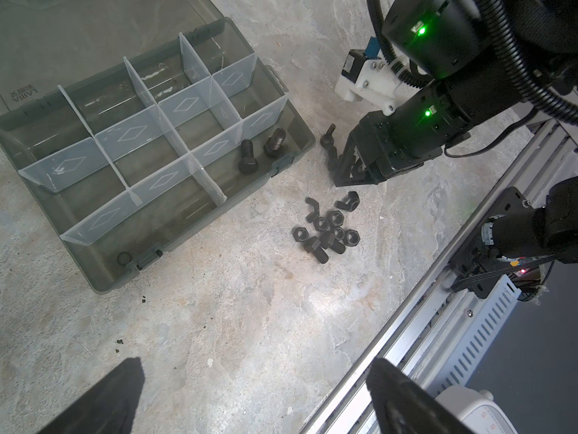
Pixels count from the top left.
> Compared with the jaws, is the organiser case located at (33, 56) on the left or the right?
Left
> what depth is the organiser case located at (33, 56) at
30.4 centimetres
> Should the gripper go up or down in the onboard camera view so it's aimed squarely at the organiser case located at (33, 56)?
Up
